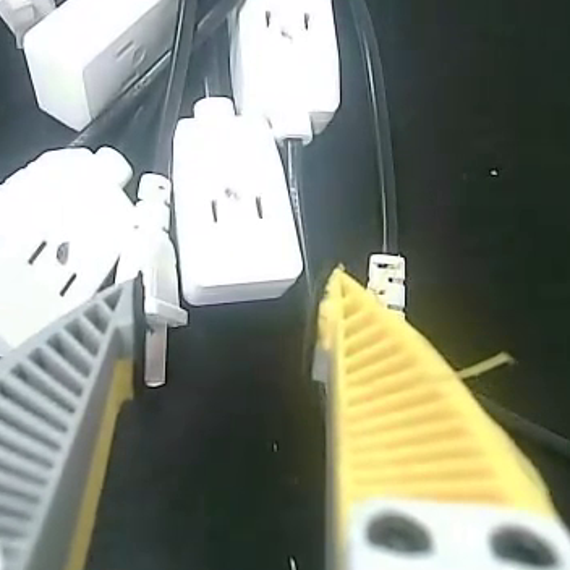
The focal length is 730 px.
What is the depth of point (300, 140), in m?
0.216
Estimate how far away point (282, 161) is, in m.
0.211
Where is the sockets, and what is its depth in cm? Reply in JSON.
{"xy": [230, 198], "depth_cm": 19.5}
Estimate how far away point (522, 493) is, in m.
0.082
